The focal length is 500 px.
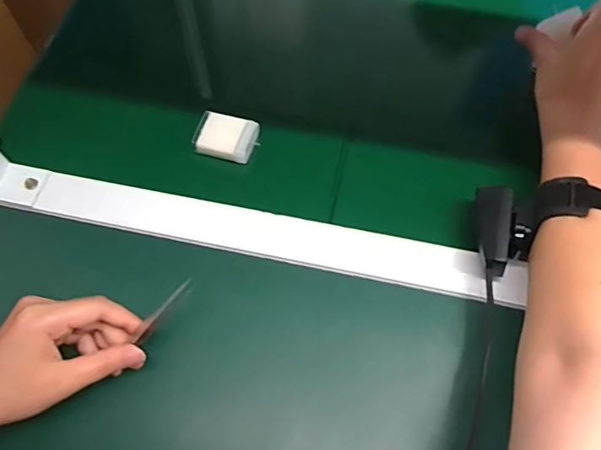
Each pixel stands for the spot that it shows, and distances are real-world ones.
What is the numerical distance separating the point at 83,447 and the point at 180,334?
0.348 ft

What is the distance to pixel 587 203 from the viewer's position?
13.44 inches

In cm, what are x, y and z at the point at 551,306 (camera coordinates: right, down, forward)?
(16.0, 5.2, 31.6)

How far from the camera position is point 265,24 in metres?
1.70

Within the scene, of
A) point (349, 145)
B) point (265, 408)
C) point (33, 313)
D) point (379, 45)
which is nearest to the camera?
point (33, 313)

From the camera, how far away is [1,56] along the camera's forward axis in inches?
50.74

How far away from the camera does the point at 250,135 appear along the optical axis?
1.504ft

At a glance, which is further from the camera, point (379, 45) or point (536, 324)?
point (379, 45)

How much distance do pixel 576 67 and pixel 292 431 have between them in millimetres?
393

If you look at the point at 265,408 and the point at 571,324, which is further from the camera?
the point at 265,408

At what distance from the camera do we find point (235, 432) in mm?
401

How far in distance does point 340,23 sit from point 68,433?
5.055ft

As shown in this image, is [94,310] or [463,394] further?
[463,394]

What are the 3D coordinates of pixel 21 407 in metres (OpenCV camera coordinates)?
(-0.182, 0.119, 0.325)

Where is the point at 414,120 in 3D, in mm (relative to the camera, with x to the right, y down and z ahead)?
(361, -332, 1568)

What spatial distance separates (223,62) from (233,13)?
0.529ft

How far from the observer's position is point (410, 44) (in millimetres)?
1553

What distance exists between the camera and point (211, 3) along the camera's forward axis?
1.64m

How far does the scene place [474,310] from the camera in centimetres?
39.0

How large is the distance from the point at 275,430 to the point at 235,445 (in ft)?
0.11

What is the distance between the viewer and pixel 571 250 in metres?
0.32

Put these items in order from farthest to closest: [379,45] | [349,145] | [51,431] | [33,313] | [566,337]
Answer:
[379,45] → [349,145] → [51,431] → [33,313] → [566,337]

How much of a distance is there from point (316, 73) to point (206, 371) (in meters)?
1.51
